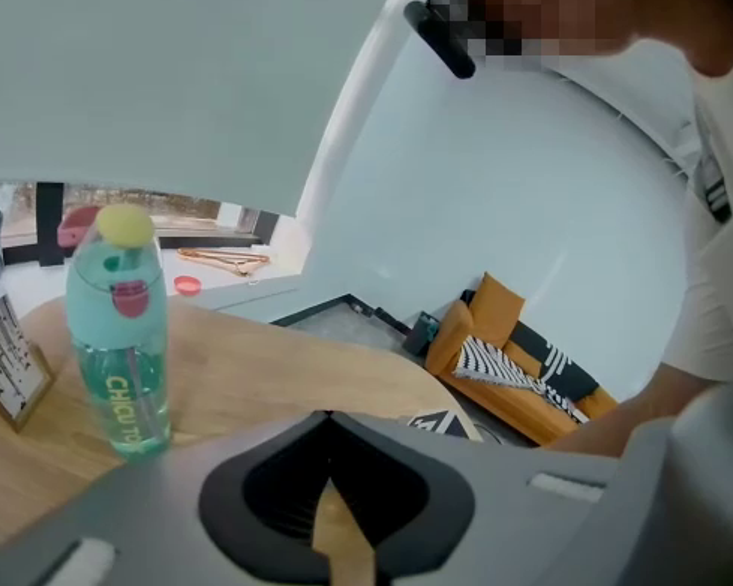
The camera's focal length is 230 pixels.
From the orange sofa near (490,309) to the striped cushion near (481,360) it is forty-nine centimetres.
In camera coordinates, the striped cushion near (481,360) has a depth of one hundred twenty-eight centimetres.
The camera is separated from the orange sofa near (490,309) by one hundred sixty-one centimetres.
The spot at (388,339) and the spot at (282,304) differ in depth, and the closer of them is the spot at (282,304).
